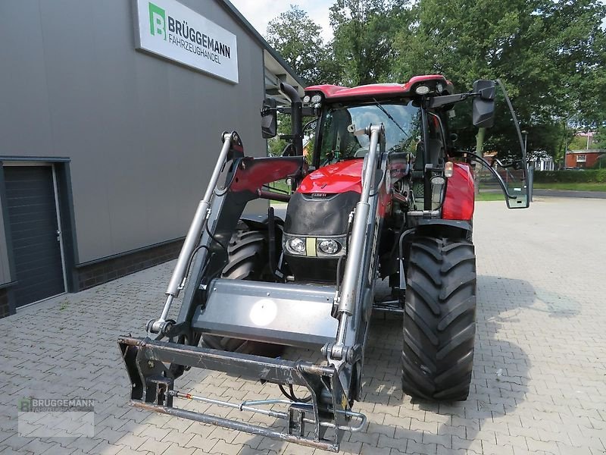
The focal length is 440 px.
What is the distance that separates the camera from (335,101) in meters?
4.40

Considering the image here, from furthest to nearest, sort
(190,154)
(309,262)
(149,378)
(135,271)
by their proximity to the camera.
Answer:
(190,154) > (135,271) > (309,262) > (149,378)

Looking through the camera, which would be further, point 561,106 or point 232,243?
point 561,106

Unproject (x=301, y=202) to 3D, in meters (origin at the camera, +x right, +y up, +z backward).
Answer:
(-0.01, 0.19, -3.30)

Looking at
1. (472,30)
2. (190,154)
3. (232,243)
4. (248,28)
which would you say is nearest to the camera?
(232,243)

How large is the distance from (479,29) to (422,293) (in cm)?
2389

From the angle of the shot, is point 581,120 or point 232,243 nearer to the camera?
point 232,243

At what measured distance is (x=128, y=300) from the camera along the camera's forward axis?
6.26m

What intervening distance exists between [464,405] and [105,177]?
245 inches

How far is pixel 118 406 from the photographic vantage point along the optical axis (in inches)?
138

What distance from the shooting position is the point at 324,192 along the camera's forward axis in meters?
3.24

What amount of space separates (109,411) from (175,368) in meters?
1.17

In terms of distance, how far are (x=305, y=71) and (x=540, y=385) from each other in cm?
3603

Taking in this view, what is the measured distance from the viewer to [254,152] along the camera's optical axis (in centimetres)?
1241

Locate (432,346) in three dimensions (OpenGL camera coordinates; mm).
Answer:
(909, -830, -3064)

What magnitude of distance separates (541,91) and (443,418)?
24.5 m

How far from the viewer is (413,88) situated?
401cm

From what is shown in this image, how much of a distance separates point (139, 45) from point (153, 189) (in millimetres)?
2557

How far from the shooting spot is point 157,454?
9.43ft

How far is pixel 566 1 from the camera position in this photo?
23.1 meters

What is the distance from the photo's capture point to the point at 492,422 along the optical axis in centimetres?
316

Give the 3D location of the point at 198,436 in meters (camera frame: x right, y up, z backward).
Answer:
(-0.73, -1.46, -3.06)

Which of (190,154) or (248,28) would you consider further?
(248,28)
